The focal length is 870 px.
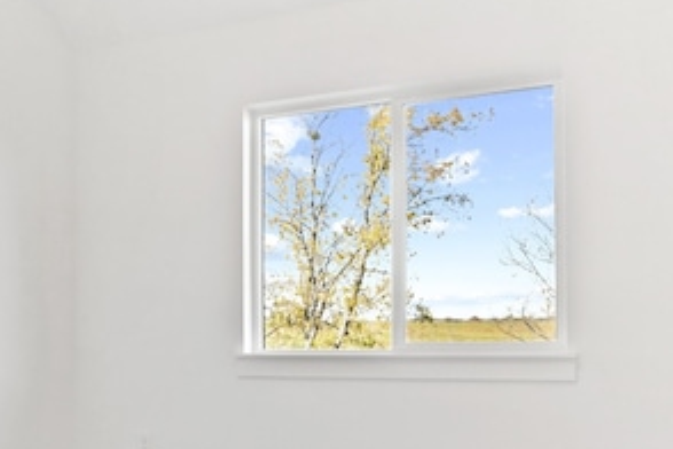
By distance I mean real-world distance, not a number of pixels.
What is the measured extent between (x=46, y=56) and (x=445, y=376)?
2461 mm

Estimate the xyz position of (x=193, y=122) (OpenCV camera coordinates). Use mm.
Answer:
(-674, -471, 4145)

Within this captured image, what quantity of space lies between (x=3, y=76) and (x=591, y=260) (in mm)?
2688

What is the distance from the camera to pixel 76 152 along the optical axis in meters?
4.40

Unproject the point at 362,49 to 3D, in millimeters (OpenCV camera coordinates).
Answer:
(110, -741, 3833)

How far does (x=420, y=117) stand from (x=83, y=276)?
1838 millimetres

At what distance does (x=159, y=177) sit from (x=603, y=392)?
2.24 metres

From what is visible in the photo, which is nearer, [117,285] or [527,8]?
[527,8]

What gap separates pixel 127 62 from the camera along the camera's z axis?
4.33 m

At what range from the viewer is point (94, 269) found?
14.0 ft

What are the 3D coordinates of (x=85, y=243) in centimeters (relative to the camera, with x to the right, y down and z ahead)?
(-125, 10, 432)

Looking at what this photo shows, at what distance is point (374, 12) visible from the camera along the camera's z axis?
12.5ft

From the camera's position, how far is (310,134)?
159 inches

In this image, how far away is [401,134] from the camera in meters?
3.79

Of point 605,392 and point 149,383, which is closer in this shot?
point 605,392

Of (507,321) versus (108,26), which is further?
(108,26)

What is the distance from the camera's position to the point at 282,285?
401 centimetres

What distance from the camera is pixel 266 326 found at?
4.01m

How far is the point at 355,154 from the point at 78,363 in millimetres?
1720

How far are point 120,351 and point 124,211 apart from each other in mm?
679

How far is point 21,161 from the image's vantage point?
4.06 metres
